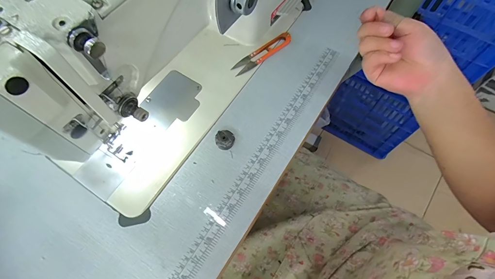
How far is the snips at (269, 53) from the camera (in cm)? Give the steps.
Edges: (230, 70), (289, 32)
Physical size: about 11.7 cm
Size in the image = sqrt((289 - 230)^2 + (70 - 32)^2) = 70 px
Focal length: about 280 px
Depth = focal length * physical size / size in the image = 280 * 11.7 / 70 = 46.8 cm
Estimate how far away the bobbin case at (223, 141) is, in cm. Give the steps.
Edges: (225, 129), (225, 150)
Physical size: about 3.0 cm
Size in the image = 150 - 129 = 21 px
Depth = focal length * physical size / size in the image = 280 * 3.0 / 21 = 40.0 cm
